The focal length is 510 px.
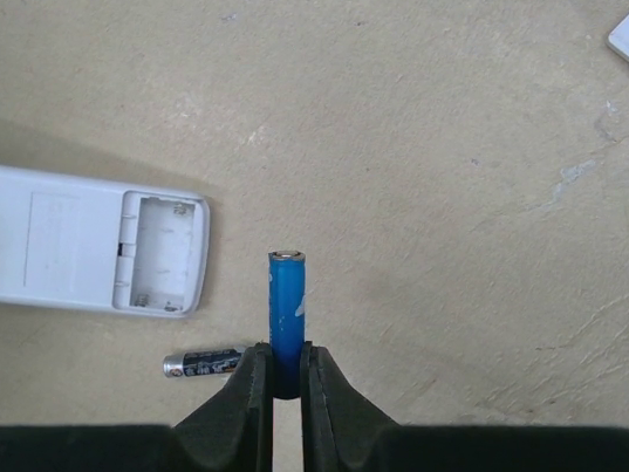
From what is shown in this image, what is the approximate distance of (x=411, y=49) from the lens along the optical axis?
0.206m

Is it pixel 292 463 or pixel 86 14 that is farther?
pixel 86 14

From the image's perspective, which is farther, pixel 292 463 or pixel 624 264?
pixel 624 264

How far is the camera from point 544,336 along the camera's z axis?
0.671 feet

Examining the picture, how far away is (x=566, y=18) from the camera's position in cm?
19.8

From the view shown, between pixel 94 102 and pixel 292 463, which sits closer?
pixel 292 463

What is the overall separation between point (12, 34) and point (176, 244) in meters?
0.126

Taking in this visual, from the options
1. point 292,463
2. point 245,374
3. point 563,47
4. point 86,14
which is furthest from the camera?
point 86,14

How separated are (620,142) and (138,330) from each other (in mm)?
214

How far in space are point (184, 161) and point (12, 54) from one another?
9.7 centimetres

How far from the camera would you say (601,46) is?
0.647ft

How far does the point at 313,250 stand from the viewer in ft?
0.707

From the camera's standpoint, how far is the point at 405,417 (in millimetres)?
214

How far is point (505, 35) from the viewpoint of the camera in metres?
0.201

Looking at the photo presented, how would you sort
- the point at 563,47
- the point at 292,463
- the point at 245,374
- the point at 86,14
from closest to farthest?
the point at 292,463 → the point at 245,374 → the point at 563,47 → the point at 86,14

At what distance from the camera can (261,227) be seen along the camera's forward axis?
21.8 cm

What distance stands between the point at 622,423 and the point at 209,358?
0.170 meters

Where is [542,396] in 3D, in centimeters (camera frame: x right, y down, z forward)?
(9.2, 6.5, 20.6)

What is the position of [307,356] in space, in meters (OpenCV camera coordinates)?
(-0.002, 0.030, 0.127)

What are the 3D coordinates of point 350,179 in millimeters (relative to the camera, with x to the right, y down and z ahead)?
(15, -23, 212)

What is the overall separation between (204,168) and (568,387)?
17.5cm

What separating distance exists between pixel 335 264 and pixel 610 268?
0.107 metres

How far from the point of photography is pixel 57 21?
8.90 inches
